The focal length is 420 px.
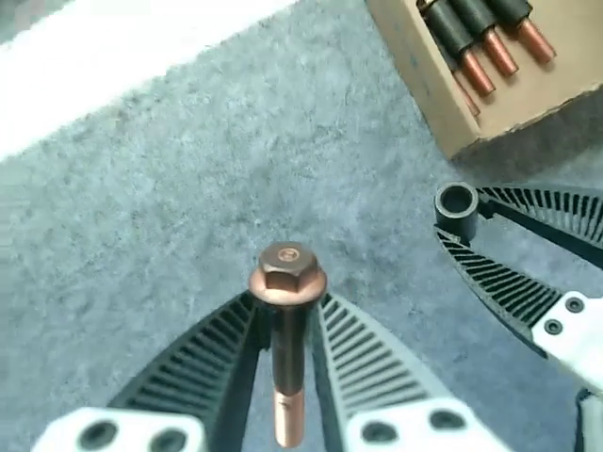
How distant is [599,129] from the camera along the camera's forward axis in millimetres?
271

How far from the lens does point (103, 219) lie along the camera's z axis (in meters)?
0.280

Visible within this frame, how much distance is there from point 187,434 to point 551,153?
27.9cm

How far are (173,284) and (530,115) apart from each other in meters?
0.231

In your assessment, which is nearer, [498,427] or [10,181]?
[498,427]

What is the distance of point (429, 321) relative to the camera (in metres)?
0.264

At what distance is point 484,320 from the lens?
26.2 cm

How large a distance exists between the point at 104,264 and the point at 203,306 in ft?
0.234

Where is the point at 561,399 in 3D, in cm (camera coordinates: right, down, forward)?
(15.6, 10.5, 25.5)

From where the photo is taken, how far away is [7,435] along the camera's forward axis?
0.878ft

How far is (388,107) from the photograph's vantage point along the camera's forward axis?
27.8cm

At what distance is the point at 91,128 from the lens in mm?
286

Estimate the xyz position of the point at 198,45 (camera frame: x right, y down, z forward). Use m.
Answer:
(-0.069, -0.120, 0.287)

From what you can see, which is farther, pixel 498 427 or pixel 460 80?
pixel 460 80

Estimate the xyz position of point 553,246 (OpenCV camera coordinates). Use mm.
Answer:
(156, 13, 265)

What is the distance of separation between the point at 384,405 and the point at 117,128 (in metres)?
0.266

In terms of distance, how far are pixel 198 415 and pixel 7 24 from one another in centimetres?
33.4

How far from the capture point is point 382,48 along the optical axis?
0.281m

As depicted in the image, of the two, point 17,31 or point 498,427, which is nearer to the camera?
point 498,427

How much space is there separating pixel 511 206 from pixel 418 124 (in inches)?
4.46

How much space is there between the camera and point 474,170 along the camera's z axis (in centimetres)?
27.2
